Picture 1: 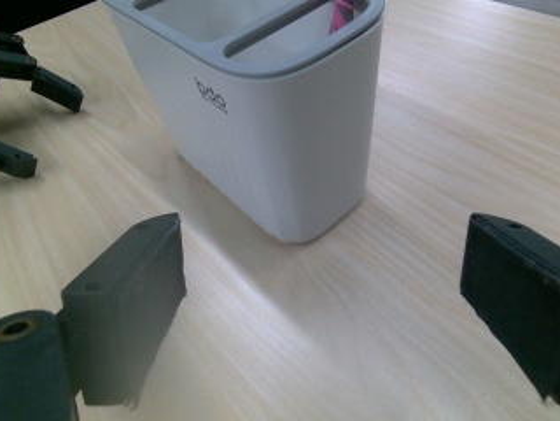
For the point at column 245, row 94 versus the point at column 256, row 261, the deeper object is the point at column 256, row 261.
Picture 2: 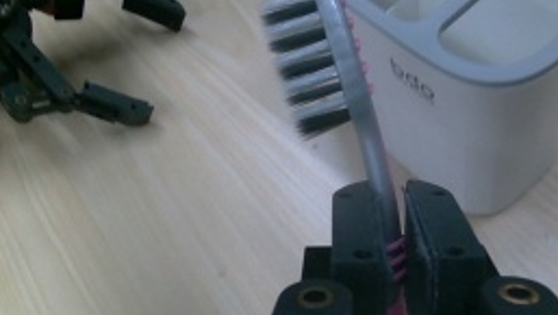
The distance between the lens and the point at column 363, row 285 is 7.4 cm.
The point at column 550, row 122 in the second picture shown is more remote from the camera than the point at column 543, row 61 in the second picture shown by 3.7 cm.
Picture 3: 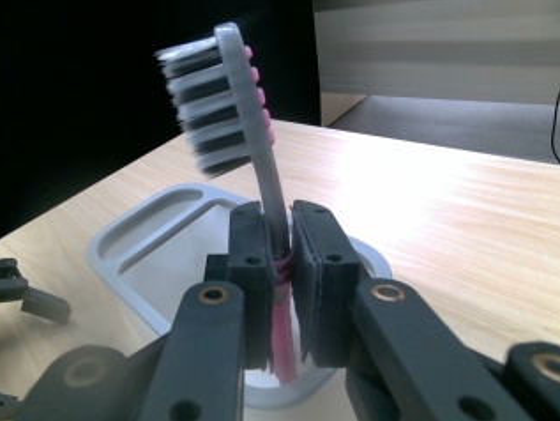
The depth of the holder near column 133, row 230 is 21.4 cm.
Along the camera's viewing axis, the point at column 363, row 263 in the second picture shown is 7.3 cm out.
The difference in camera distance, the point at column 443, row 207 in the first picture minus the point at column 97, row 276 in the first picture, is 15.3 cm.
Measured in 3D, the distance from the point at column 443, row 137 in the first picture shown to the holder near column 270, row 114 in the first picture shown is 16.6 cm.
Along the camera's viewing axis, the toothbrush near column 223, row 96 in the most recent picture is 9.0 cm out.
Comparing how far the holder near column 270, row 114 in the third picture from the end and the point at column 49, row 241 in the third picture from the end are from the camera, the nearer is the holder near column 270, row 114 in the third picture from the end.
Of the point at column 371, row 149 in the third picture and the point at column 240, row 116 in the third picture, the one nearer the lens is the point at column 240, row 116 in the third picture.
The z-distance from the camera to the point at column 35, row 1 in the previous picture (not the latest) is 30.8 cm.
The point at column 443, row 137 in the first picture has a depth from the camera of 25.9 cm.
